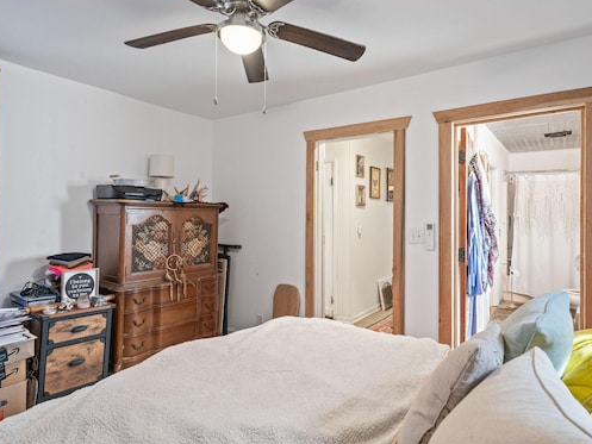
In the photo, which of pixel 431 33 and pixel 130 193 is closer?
pixel 431 33

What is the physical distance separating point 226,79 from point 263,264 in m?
1.74

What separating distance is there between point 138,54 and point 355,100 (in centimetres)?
166

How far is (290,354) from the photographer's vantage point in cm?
177

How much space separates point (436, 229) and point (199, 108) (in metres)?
2.58

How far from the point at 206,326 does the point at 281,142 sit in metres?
1.91

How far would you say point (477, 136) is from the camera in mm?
3587

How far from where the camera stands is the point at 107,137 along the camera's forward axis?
3367 millimetres

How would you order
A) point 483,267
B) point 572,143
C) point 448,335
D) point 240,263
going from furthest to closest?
1. point 572,143
2. point 240,263
3. point 483,267
4. point 448,335

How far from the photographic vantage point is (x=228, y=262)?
390 cm

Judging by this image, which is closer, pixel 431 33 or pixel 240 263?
pixel 431 33

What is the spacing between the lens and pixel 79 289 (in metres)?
2.77

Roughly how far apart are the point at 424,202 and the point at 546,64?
1.15 meters

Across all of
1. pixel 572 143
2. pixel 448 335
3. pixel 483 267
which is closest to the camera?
pixel 448 335

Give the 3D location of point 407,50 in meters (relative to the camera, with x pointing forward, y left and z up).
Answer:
(2.37, -0.73, 1.11)

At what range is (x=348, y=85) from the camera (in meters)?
3.02

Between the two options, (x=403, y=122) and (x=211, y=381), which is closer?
(x=211, y=381)

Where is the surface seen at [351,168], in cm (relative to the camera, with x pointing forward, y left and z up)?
(447, -69, 65)

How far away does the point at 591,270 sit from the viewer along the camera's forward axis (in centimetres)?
208

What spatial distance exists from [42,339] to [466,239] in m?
3.02

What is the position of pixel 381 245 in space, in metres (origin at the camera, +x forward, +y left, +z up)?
(5.08, -1.20, -0.33)

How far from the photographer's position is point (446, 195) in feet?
8.64

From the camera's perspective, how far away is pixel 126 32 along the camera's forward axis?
2254 millimetres
